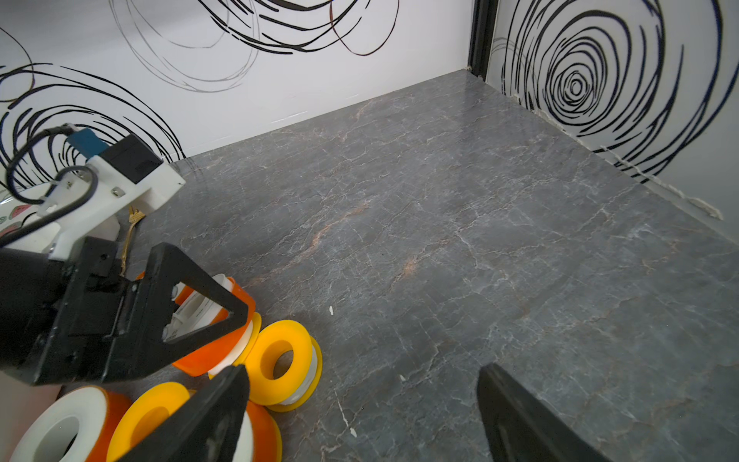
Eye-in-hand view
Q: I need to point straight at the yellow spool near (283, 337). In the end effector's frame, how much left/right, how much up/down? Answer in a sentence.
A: In the end effector's frame, pointing the fingers straight at the yellow spool near (283, 337) calls for a shift of 6.5 centimeters left and 7.8 centimeters down.
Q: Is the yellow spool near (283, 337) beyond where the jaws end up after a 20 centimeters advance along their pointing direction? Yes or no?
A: No
